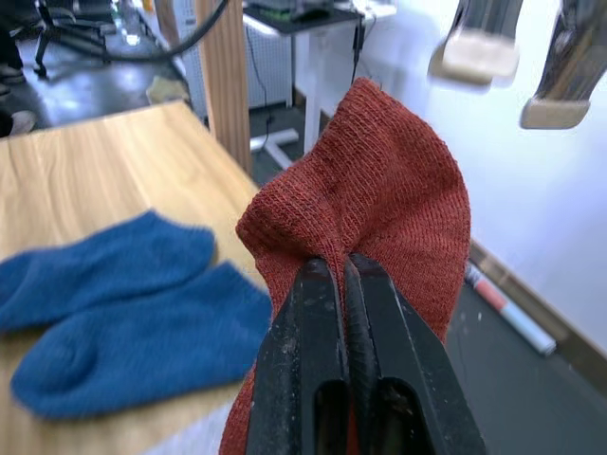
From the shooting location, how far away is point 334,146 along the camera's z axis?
10.6 centimetres

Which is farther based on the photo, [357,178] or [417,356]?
[357,178]

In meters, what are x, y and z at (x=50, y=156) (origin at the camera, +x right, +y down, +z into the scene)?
(-0.278, -0.082, 0.399)

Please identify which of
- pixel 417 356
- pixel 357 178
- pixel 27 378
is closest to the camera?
pixel 417 356

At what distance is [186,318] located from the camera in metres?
0.256

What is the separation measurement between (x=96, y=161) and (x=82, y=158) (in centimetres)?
1.8

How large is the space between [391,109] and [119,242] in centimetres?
26.9

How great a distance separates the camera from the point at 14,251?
0.302 metres

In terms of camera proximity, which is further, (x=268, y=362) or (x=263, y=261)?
(x=263, y=261)

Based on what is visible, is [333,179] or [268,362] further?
[333,179]

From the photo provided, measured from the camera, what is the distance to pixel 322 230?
0.098 m

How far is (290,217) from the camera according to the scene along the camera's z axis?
98mm

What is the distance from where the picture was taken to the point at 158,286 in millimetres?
272

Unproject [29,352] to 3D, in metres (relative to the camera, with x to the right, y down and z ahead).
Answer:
(-0.163, 0.072, 0.217)

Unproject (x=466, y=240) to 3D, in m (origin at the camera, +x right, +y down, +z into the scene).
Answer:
(0.050, 0.003, 0.113)

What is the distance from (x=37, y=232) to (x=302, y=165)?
314 mm

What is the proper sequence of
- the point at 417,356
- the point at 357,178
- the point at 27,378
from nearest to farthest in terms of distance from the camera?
1. the point at 417,356
2. the point at 357,178
3. the point at 27,378

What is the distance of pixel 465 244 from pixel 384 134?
0.042m

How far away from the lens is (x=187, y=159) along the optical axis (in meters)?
0.405

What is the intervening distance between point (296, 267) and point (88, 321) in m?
0.206

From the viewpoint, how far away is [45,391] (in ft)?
0.678

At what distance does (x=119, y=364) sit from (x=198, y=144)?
0.272m

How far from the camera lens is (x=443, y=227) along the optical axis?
0.367 feet
